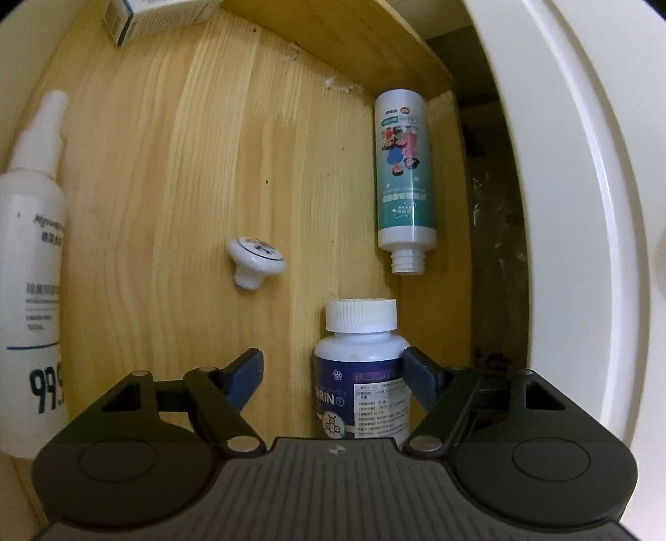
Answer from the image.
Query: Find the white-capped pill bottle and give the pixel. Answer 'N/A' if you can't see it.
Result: (362, 374)
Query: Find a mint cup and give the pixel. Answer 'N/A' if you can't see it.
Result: N/A
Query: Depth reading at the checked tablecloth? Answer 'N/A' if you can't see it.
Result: N/A
